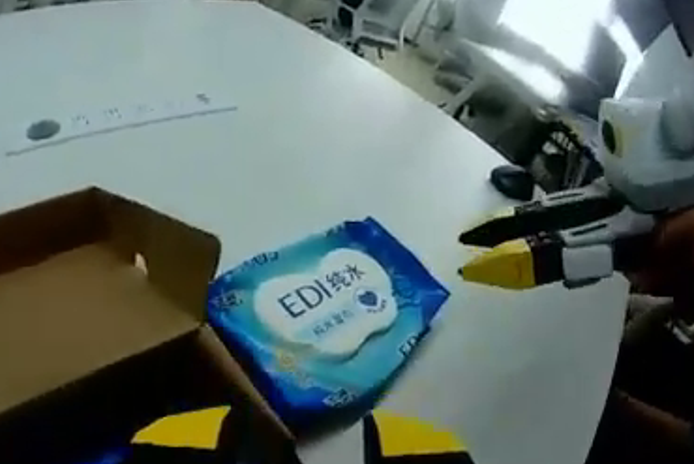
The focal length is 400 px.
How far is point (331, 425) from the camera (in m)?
0.234
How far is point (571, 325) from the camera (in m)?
0.377
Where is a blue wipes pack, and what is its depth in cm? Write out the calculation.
Pixel: (327, 314)
Edge pixels: (285, 249), (385, 383)
Apparent span = √((385 − 285)² + (383 − 249)²) = 167 px
Physical span ≈ 11.5 cm
Distance = focal length × physical span / apparent span = 400 × 11.5 / 167 = 27.5 cm
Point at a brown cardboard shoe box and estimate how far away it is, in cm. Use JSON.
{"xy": [6, 350], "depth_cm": 14.0}
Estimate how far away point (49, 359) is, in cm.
13.6
